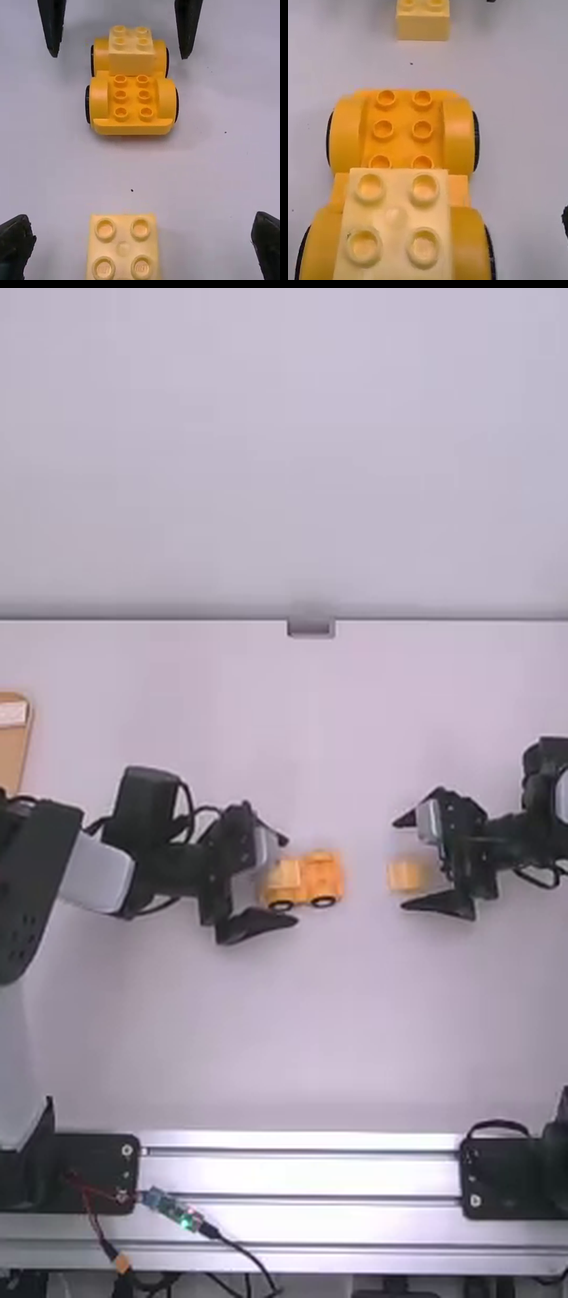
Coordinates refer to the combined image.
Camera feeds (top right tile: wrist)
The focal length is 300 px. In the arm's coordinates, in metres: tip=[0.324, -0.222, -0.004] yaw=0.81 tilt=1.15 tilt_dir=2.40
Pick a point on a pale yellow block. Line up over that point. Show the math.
Pale yellow block: pixel (395, 224)
Where the gripper would land: (417, 209)
Offset right in the image: about -0.005 m
Offset up in the image: about -0.006 m
Image right, in the arm's axes = (cos(yaw), sin(yaw)) = (cos(0.81), sin(0.81)) = (0.689, 0.724)
Image up, in the arm's axes = (-sin(yaw), cos(yaw)) = (-0.724, 0.689)
Move = offset right * image right + offset up * image up = -0.005 * (0.689, 0.724) + (-0.006) * (-0.724, 0.689) = (0.001, -0.008) m
Target = tip + move = (0.324, -0.222) + (0.001, -0.008) = (0.325, -0.230) m
Length of the move = sqrt(0.001^2 + (-0.008)^2) = 0.008 m
Lined up already (within 0.02 m)? 0.008 < 0.02, so yes
